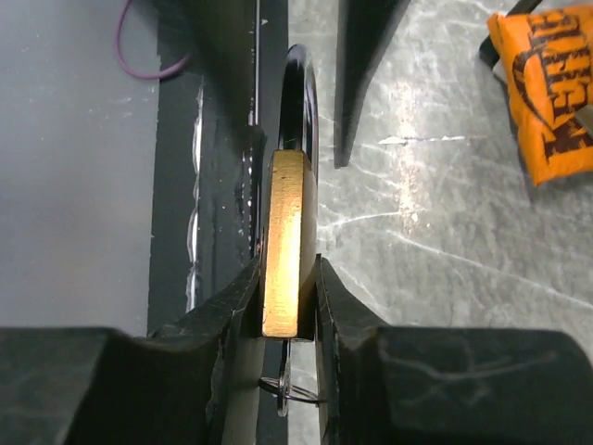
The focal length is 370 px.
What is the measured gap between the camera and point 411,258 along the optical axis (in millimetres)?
370

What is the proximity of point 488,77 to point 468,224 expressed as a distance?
0.17m

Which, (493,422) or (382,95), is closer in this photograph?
(493,422)

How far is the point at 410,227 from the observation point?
0.38 meters

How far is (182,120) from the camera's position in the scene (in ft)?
1.41

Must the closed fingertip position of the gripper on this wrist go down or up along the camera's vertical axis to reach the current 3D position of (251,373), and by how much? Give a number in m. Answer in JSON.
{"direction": "down", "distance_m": 0.027}

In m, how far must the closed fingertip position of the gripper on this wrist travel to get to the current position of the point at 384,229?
0.25

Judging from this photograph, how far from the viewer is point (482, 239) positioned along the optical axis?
1.192 feet

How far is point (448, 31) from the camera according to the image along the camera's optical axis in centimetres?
40.8

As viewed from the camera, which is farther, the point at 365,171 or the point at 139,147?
the point at 139,147

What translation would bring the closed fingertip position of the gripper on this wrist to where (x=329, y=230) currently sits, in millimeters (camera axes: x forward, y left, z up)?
(237, -33, 8)

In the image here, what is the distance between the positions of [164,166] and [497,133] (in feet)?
1.21

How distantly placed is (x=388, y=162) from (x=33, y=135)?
44.1 cm

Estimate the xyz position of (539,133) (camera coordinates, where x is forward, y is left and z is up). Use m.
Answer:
(0.326, -0.214, 0.078)

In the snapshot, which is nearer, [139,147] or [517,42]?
[517,42]

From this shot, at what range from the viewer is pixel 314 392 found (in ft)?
1.18

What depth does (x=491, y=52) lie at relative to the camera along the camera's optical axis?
14.88 inches

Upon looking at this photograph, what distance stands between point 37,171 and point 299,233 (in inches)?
19.11

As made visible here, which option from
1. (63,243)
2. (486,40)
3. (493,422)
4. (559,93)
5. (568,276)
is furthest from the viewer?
(63,243)

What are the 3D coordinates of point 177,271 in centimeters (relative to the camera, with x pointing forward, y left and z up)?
(39.6, 13.7, -5.5)

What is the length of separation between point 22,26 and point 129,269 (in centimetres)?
37.9

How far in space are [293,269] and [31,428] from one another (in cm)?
6.5

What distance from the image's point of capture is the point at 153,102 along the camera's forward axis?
1.444 feet

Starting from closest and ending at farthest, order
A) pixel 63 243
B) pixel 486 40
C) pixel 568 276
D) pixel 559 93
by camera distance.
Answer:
pixel 559 93 → pixel 568 276 → pixel 486 40 → pixel 63 243

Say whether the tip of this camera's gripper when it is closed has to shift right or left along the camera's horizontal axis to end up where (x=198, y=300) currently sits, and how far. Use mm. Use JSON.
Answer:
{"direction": "left", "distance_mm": 106}

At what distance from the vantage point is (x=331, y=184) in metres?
0.40

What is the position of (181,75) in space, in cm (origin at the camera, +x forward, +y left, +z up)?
(44.0, 14.8, 17.6)
